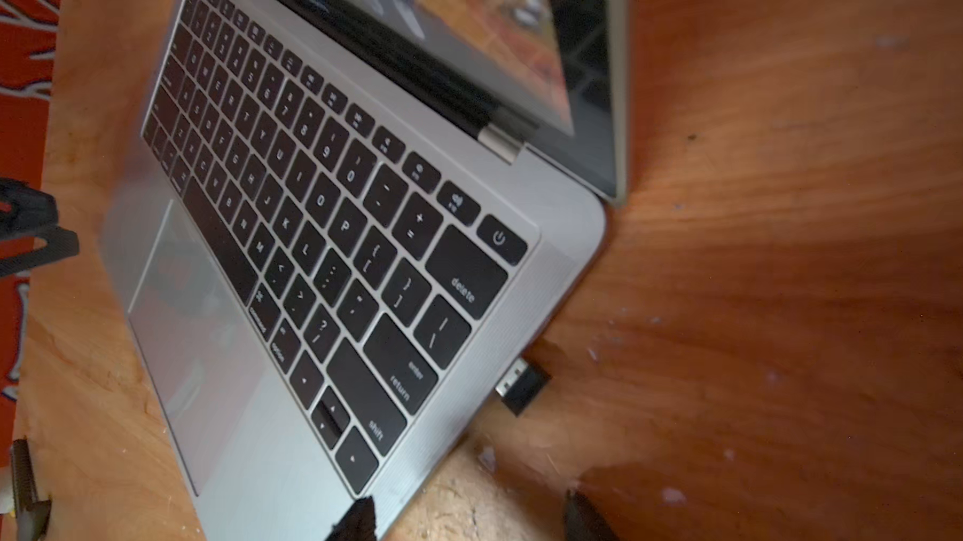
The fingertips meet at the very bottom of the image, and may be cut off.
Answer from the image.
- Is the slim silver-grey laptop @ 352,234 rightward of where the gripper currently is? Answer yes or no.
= No.
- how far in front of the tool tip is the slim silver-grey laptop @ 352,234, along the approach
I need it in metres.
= 0.070
